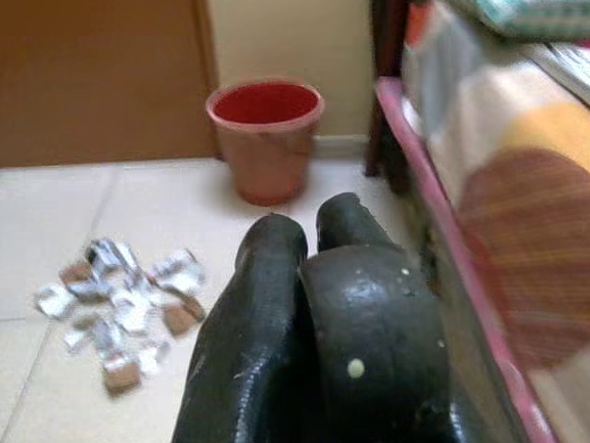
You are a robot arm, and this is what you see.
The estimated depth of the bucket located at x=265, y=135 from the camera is 101.3 cm.
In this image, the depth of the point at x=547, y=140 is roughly 49.8 cm.
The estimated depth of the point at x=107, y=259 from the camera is 104.0 cm.
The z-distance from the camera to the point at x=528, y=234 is 51.1 cm.
